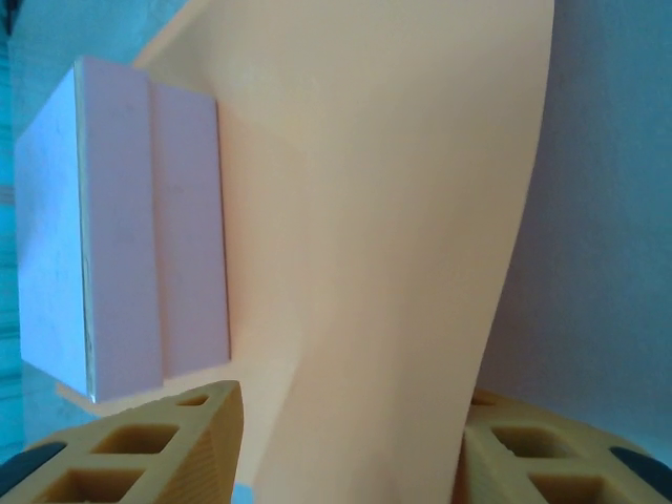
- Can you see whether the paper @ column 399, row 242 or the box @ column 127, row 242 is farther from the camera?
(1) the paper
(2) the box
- (2)
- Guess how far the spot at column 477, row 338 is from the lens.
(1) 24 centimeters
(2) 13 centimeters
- (2)
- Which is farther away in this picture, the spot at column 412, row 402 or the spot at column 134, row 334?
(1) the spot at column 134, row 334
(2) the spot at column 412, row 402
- (1)
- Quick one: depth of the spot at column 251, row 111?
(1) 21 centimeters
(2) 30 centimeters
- (1)
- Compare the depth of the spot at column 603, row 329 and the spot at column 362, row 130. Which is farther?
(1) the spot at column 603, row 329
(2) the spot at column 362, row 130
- (2)
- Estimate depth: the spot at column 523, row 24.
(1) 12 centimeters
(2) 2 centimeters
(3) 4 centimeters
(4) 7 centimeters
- (1)
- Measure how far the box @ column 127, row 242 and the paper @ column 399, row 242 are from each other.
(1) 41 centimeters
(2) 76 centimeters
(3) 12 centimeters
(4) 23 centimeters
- (3)
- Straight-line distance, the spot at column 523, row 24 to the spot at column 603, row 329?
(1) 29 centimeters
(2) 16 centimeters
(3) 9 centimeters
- (3)
